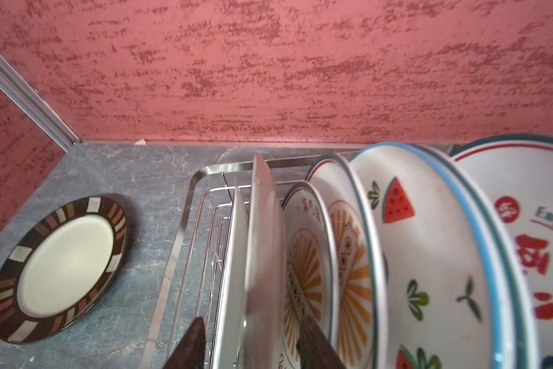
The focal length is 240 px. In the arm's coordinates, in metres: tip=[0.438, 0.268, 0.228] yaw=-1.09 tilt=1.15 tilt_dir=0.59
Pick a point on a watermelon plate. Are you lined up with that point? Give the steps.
Watermelon plate: at (427, 264)
Going straight down, the gripper lands at: (258, 342)
Offset right in the image ≈ 0.098 m
Offset up in the image ≈ 0.037 m
Image right, in the arm's axes = (cos(yaw), sin(yaw)) = (cos(-1.09), sin(-1.09)) = (0.462, -0.887)
Image up, in the arm's axes = (-sin(yaw), cos(yaw)) = (0.887, 0.462)
Move = offset right × image right + offset up × image up = 0.098 × (0.462, -0.887) + 0.037 × (0.887, 0.462) = (0.078, -0.070) m
Goal = tip + move = (0.438, 0.268) + (0.078, -0.070) = (0.516, 0.198) m
Distance to move = √(0.078² + (-0.070)²) = 0.105 m
Lined up (within 0.02 m)? 0.105 ≥ 0.02, so no
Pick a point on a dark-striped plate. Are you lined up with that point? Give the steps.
Dark-striped plate: at (62, 264)
Going straight down, the gripper lands at: (258, 342)
Offset right in the image ≈ -0.350 m
Offset up in the image ≈ 0.140 m
Image right, in the arm's axes = (cos(yaw), sin(yaw)) = (cos(-1.09), sin(-1.09)) = (0.462, -0.887)
Image up, in the arm's axes = (-sin(yaw), cos(yaw)) = (0.887, 0.462)
Move = offset right × image right + offset up × image up = -0.350 × (0.462, -0.887) + 0.140 × (0.887, 0.462) = (-0.038, 0.375) m
Goal = tip + move = (0.438, 0.268) + (-0.038, 0.375) = (0.400, 0.643) m
Distance to move = √((-0.038)² + 0.375²) = 0.377 m
Lined up (within 0.02 m)? 0.377 ≥ 0.02, so no
